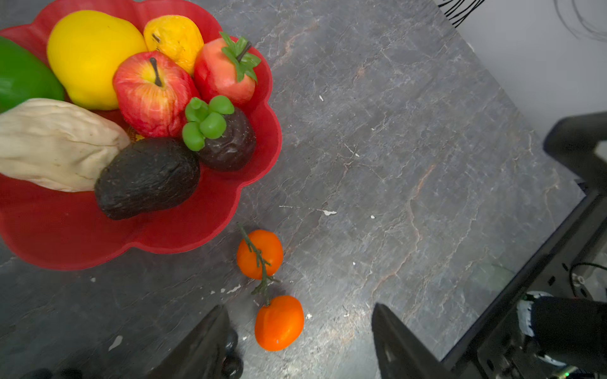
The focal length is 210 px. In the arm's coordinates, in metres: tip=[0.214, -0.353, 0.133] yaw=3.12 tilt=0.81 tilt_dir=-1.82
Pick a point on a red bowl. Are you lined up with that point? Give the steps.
Red bowl: pixel (55, 229)
Where the gripper would land if lowered vertically: (271, 289)
Gap right in the picture: about -0.166 m
Gap up in the picture: about 0.046 m
Picture right, in the arm's axes = (cos(yaw), sin(yaw)) = (cos(3.12), sin(3.12)) = (-1.000, 0.022)
Picture up, in the arm's axes = (-sin(yaw), cos(yaw)) = (-0.022, -1.000)
Move = gap right * picture right + gap up * picture up = -0.166 * (-1.000, 0.022) + 0.046 * (-0.022, -1.000) = (0.165, -0.050) m
Target = tip + move = (0.214, -0.353) + (0.165, -0.050) = (0.379, -0.403) m
Distance to move = sqrt(0.165^2 + (-0.050)^2) = 0.172 m
Lined up (within 0.02 m)? 0.172 >= 0.02, so no
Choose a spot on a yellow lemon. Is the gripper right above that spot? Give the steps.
Yellow lemon: pixel (93, 40)
Where the gripper would land if lowered vertically: (271, 289)
Gap right in the picture: about -0.160 m
Gap up in the picture: about 0.191 m
Picture right, in the arm's axes = (cos(yaw), sin(yaw)) = (cos(3.12), sin(3.12)) = (-1.000, 0.022)
Picture up, in the arm's axes = (-sin(yaw), cos(yaw)) = (-0.022, -1.000)
Move = gap right * picture right + gap up * picture up = -0.160 * (-1.000, 0.022) + 0.191 * (-0.022, -1.000) = (0.156, -0.195) m
Target = tip + move = (0.214, -0.353) + (0.156, -0.195) = (0.370, -0.548) m
Distance to move = sqrt(0.156^2 + (-0.195)^2) = 0.250 m
Lined up (within 0.02 m)? 0.250 >= 0.02, so no
